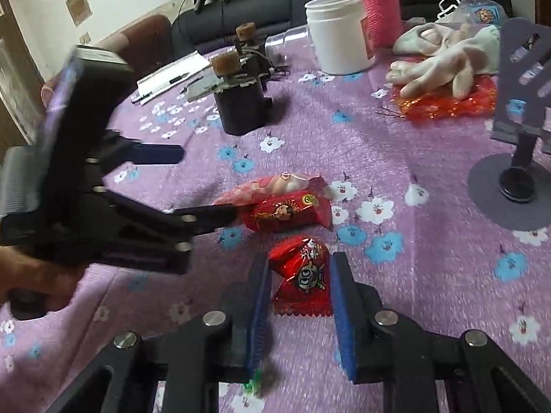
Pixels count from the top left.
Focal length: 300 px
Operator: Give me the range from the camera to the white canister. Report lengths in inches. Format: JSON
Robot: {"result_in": 13.6}
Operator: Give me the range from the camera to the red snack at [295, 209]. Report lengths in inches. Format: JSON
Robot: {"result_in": 8.3}
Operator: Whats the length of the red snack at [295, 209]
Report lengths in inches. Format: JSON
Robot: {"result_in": 2.7}
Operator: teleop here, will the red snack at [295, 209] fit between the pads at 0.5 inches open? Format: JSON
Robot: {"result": false}
